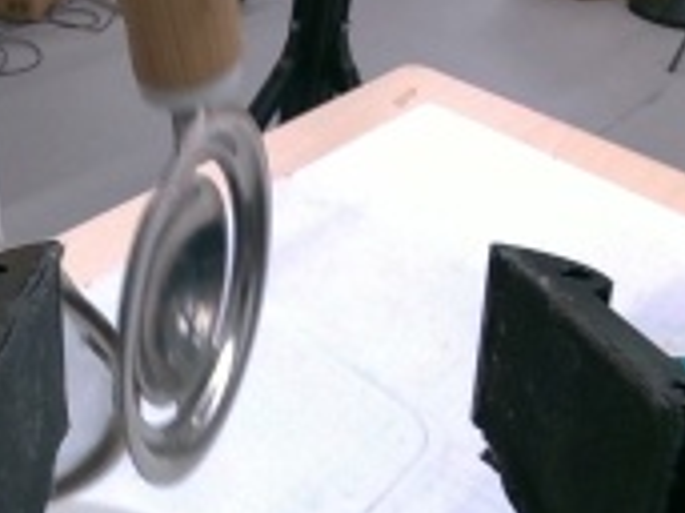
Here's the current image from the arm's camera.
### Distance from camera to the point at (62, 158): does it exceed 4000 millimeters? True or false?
false

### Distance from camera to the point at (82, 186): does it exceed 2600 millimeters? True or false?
false

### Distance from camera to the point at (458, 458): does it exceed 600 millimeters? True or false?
false

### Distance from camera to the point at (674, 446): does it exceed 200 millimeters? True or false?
false

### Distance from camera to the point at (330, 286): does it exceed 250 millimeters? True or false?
true

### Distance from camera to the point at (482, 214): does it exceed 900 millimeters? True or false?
false

